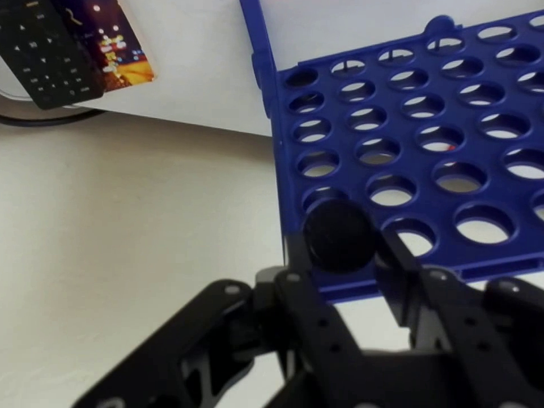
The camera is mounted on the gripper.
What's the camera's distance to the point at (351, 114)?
I'd say 0.271m.
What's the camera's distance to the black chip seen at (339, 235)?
I'd say 0.169m.
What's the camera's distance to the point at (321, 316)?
I'd say 0.100m.
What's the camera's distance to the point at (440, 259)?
I'd say 0.186m.
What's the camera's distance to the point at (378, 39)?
I'd say 0.359m.
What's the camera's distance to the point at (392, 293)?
I'd say 0.149m.
